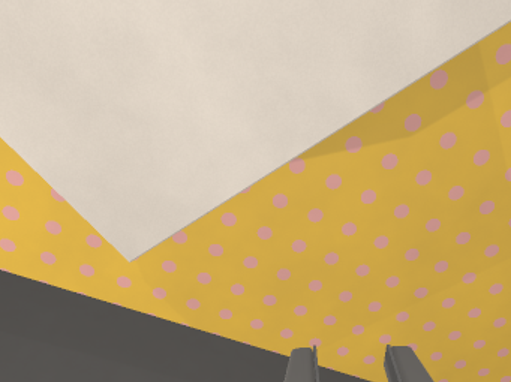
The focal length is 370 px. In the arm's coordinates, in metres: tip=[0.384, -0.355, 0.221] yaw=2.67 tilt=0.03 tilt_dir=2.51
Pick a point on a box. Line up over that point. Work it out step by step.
Box: pixel (198, 60)
Where the gripper would land: (307, 175)
Gap right in the image ~ -0.045 m
Gap up in the image ~ 0.078 m
Image right, in the arm's axes = (cos(yaw), sin(yaw)) = (cos(2.67), sin(2.67)) = (-0.891, 0.454)
Image up, in the arm's axes = (-sin(yaw), cos(yaw)) = (-0.454, -0.891)
Move = gap right * image right + gap up * image up = -0.045 * (-0.891, 0.454) + 0.078 * (-0.454, -0.891) = (0.005, -0.090) m
New position = tip + move = (0.384, -0.355) + (0.005, -0.090) = (0.389, -0.445) m
Length of the move = sqrt(0.005**2 + (-0.090)**2) = 0.090 m
Lined up already (within 0.02 m)? 0.090 >= 0.02, so no
